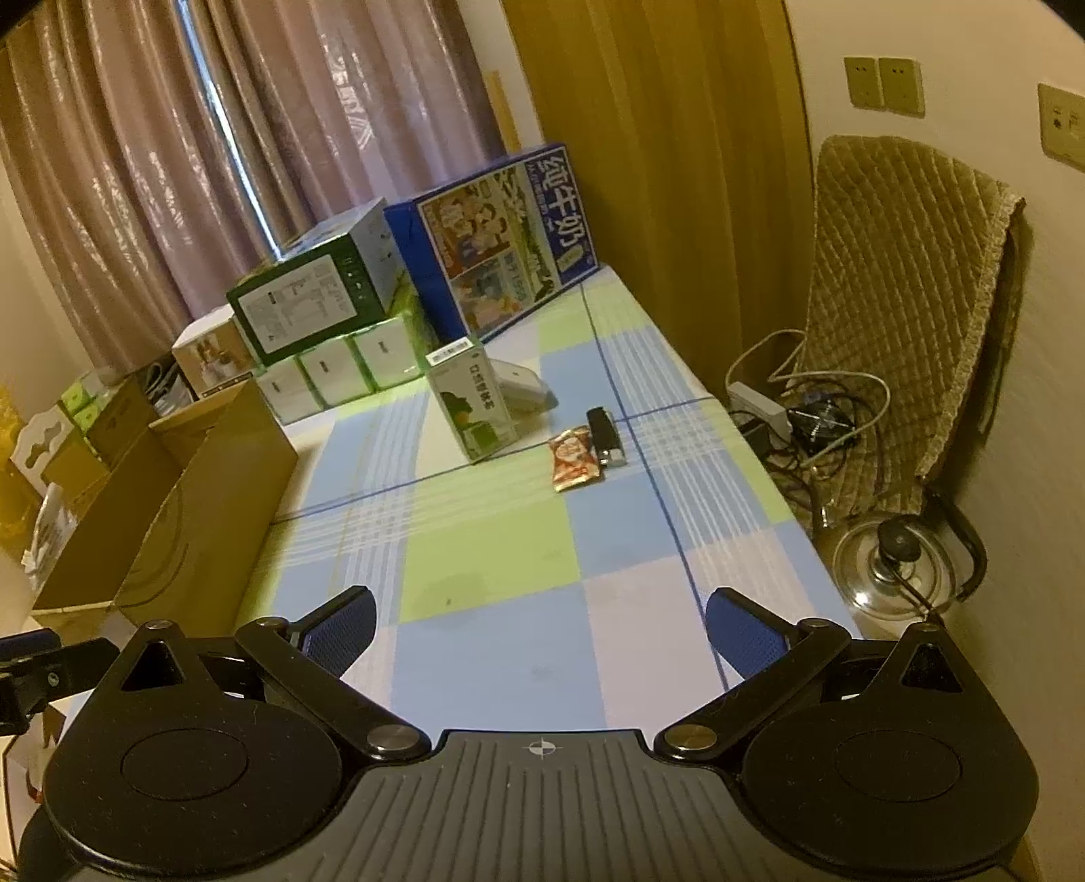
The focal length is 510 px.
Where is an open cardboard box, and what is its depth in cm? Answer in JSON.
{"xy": [170, 503], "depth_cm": 37.3}
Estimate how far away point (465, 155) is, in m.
1.370
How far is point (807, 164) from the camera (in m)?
0.747
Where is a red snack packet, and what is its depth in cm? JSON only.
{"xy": [575, 458], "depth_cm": 45.2}
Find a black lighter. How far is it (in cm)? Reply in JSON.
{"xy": [605, 438], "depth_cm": 46.8}
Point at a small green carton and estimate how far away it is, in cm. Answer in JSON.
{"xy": [472, 401], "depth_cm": 46.9}
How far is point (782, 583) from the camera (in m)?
0.314
